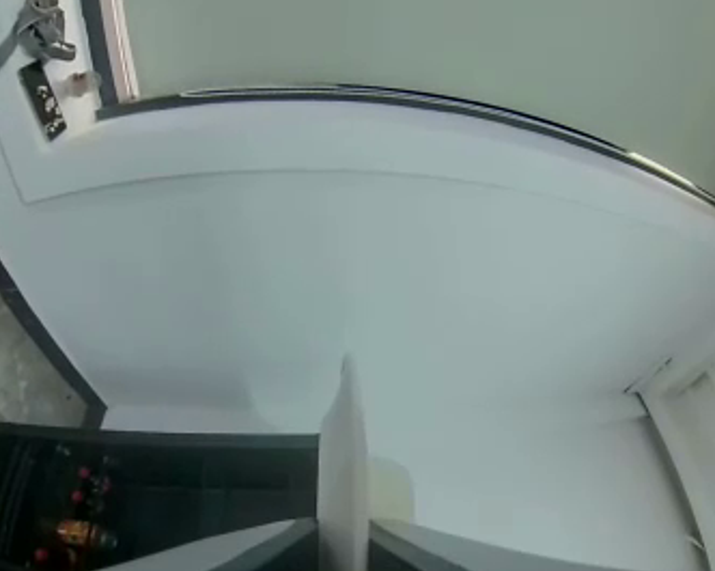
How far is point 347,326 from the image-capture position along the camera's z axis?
897 millimetres

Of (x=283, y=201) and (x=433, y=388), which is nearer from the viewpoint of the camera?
(x=283, y=201)

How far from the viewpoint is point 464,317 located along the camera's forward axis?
36.64 inches

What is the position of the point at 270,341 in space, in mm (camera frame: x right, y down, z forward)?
(-247, 154, 890)

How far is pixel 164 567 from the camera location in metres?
0.052

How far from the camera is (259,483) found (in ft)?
2.421

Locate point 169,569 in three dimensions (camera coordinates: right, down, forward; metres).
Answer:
(-0.046, 0.067, 0.052)

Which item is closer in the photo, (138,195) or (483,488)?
(138,195)

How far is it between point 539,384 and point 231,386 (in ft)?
4.063

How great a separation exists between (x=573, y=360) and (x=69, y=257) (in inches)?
66.46

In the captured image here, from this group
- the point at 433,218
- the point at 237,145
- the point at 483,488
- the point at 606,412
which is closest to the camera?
the point at 237,145

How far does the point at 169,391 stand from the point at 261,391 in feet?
1.084

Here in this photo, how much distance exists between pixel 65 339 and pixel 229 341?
523mm

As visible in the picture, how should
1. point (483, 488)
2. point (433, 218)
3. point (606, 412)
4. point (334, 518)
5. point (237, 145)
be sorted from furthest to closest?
point (606, 412), point (483, 488), point (433, 218), point (237, 145), point (334, 518)

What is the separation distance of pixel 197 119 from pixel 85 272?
46.3 cm

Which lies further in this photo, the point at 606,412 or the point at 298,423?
the point at 606,412

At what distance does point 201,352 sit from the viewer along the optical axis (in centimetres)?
88.0

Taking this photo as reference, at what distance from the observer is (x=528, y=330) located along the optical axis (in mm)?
1010

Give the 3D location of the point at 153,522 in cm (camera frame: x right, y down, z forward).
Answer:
(-57.3, 63.5, 64.6)

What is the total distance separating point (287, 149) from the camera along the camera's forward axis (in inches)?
23.15

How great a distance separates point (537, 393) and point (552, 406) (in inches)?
6.24

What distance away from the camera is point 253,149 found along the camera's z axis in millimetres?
576

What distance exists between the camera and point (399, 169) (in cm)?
64.1
